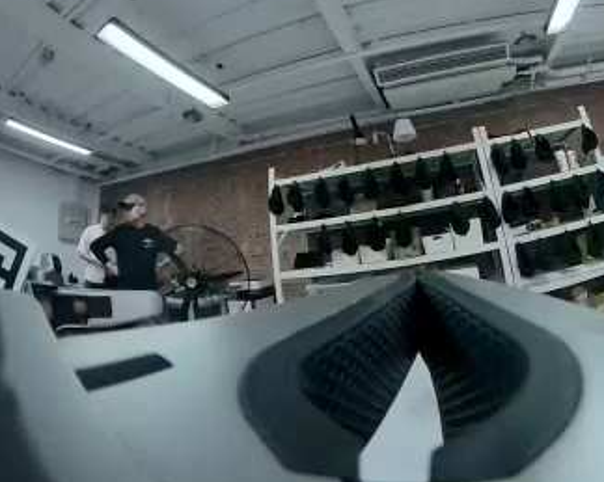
> How far is the surface at (590, 4) from me, looking through this camera?
1.13 m.
> From where this photo was taken, how far away is the surface at (379, 40)?
2.36 m.
> How much distance lies between the surface at (590, 4) and the surface at (575, 179), point to point?
1.99 m.
> What's the distance from my viewpoint to the surface at (267, 17)?
2.18 m.
